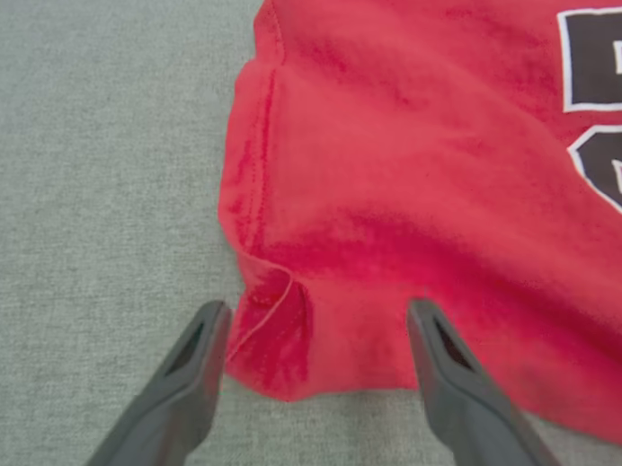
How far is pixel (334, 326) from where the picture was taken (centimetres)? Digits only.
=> 13.9
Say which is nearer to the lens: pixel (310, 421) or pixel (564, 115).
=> pixel (310, 421)
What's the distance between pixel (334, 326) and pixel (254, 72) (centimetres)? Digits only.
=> 12.3
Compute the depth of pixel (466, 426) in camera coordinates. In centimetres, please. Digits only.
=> 7.2
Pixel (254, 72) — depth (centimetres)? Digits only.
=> 20.1
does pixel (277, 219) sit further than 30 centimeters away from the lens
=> no
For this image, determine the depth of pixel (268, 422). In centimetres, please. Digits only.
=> 13.6
